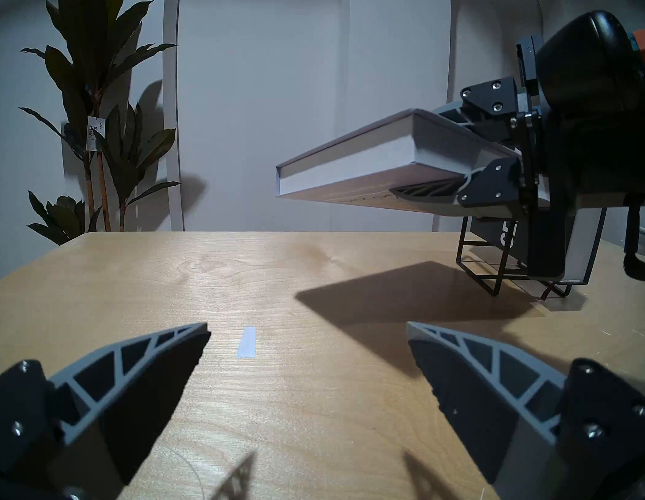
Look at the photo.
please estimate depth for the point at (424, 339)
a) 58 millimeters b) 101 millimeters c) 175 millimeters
b
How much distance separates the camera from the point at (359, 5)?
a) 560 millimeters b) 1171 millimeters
b
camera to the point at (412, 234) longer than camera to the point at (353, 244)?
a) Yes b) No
a
